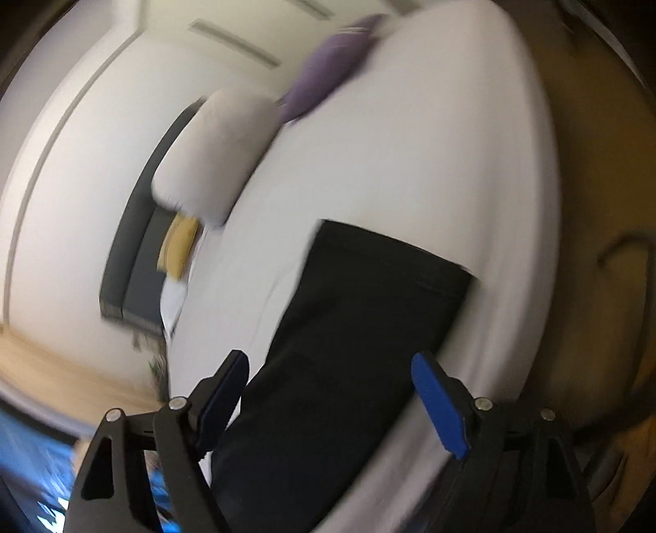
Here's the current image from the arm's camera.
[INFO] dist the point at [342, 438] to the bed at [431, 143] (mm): 317
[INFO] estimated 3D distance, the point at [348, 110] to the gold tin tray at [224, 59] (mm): not in frame
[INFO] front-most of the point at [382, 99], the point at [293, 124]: point at [382, 99]
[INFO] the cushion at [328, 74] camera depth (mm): 516
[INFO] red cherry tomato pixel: not found
